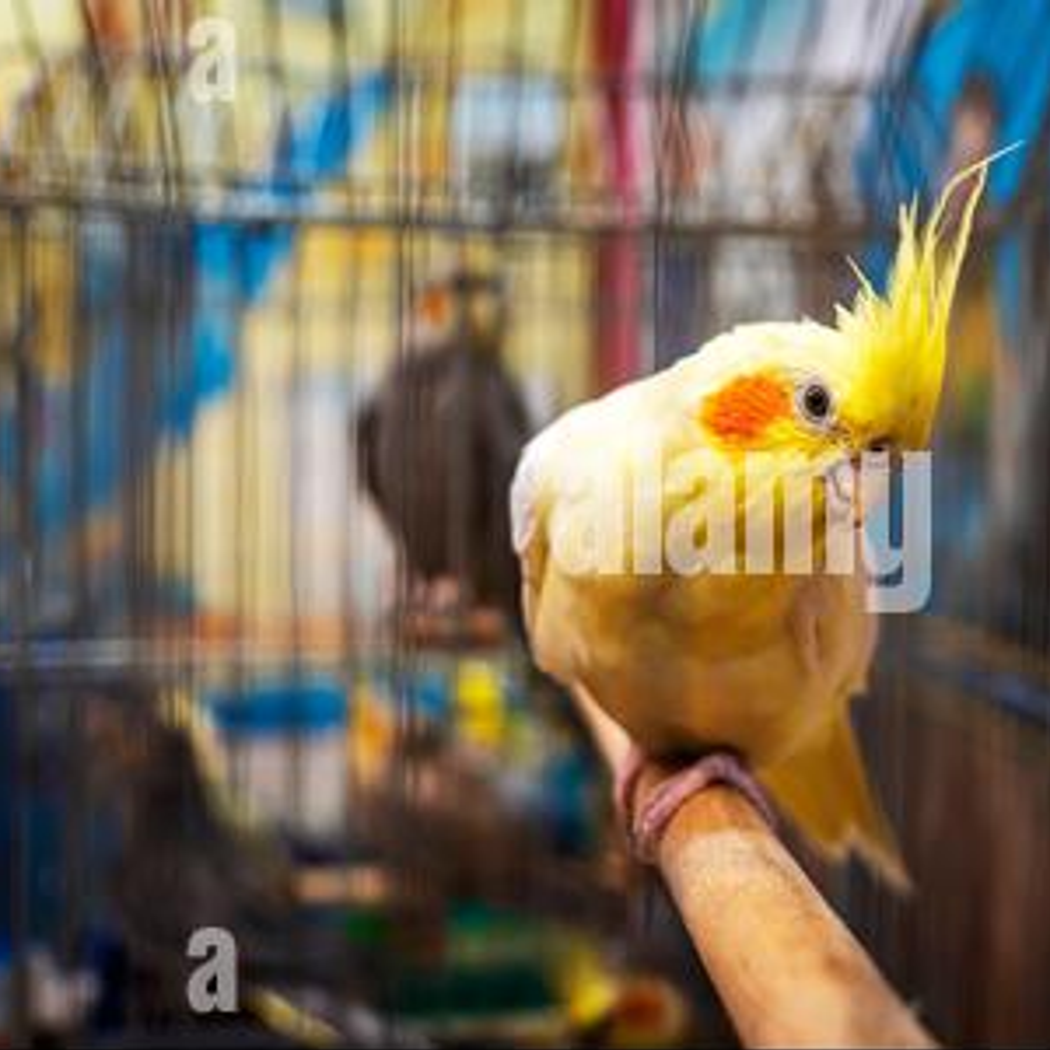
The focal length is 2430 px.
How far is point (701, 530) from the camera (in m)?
0.468
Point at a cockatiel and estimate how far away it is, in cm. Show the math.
Position in the image: (743, 624)
Edges: (645, 855), (967, 169)
Size in the image = √((967 − 645)² + (855 − 169)²) = 758 px
Physical size ≈ 15.2 cm
Distance = focal length × physical size ÷ size in the image = 2430 × 15.2 ÷ 758 = 48.7 cm
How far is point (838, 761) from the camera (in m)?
0.540
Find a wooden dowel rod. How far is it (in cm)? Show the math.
Position in the image: (764, 925)
Edges: (575, 691), (866, 1048)
Size in the image = √((866 − 575)² + (1048 − 691)²) = 461 px
Physical size ≈ 7.8 cm
Distance = focal length × physical size ÷ size in the image = 2430 × 7.8 ÷ 461 = 41.1 cm
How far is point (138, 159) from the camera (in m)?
0.714
